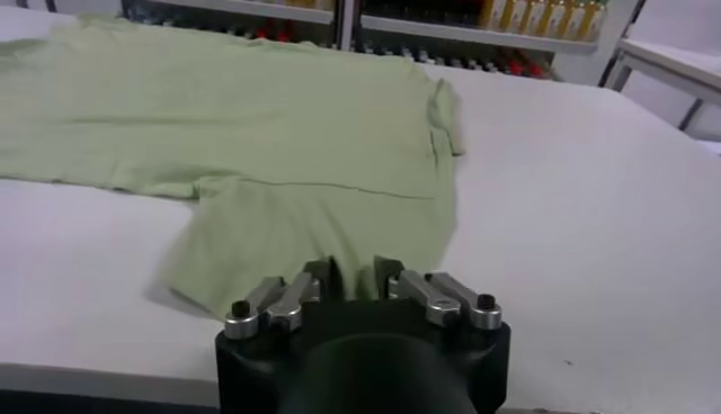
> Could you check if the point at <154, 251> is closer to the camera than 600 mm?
yes
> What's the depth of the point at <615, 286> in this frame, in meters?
Relative to the camera, the point at <615, 286> sits at a depth of 0.270 m.
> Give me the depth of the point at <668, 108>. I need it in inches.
The point at <668, 108> has a depth from the camera of 84.5 in.
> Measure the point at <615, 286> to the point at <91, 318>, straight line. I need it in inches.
The distance of the point at <615, 286> from the point at <91, 318> is about 13.5 in.
